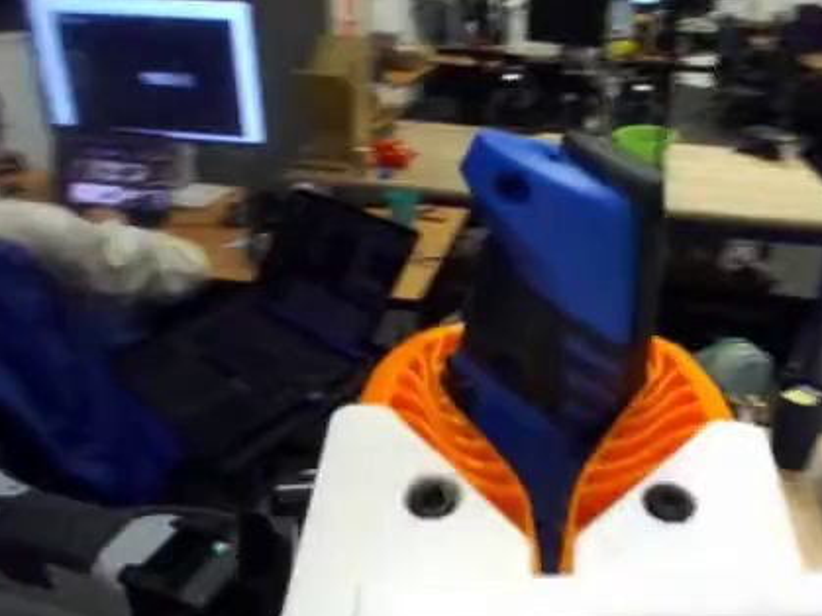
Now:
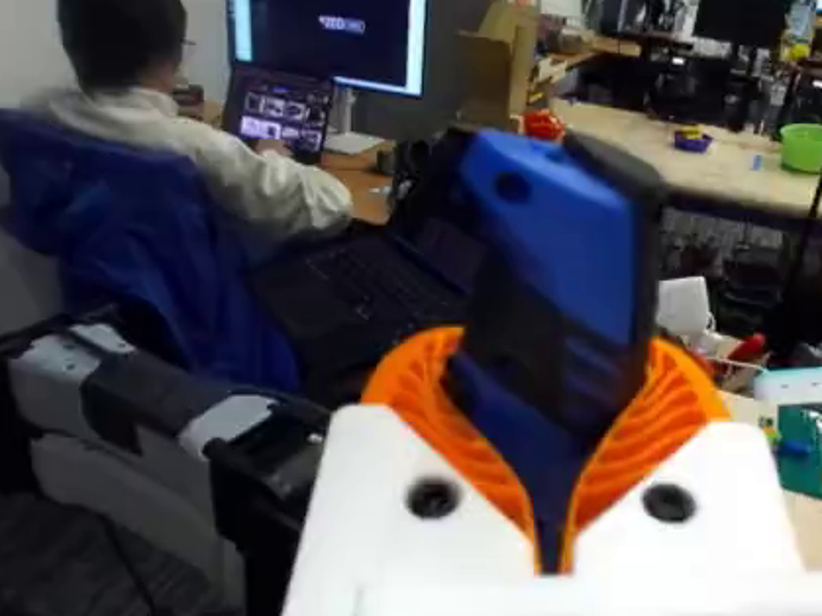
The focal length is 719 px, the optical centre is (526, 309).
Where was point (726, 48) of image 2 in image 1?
[556, 49]
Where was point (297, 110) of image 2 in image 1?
[133, 171]
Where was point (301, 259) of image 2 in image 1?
[164, 335]
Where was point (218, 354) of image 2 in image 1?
[85, 438]
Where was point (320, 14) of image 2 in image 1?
[143, 71]
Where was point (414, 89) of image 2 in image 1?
[252, 137]
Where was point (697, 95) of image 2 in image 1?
[534, 104]
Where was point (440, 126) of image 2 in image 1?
[287, 164]
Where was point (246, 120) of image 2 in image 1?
[78, 187]
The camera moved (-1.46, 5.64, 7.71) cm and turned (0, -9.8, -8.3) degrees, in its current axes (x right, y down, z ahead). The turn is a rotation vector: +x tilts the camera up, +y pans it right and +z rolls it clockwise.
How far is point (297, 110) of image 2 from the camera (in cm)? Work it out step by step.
Match in image 1: (133, 171)
Lens distortion: small
Corrected for the turn = (133, 171) rotated by (0, 9.8, 8.3) degrees = (302, 138)
Disparity in y = 138 − 110 = 28 px
Pixels from centre = 138 − 309 = -171 px
Depth = (focal length × move down − pixels from centre × move ahead) / disparity = (719 × 5.64 − (-171) × 7.71) / 28 = (4055.16 − (-1318.41)) / 28 = 5373.57 / 28 = 191.9 cm
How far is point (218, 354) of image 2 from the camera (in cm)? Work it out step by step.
Match in image 1: (85, 438)
Lens distortion: small
Corrected for the turn = (85, 438) rotated by (0, 9.8, 8.3) degrees = (227, 376)
Disparity in y = 376 − 354 = 22 px
Pixels from centre = 376 − 309 = 67 px
Depth = (focal length × move down − pixels from centre × move ahead) / disparity = (719 × 5.64 − 67 × 7.71) / 22 = (4055.16 − 516.57) / 22 = 3538.59 / 22 = 160.8 cm
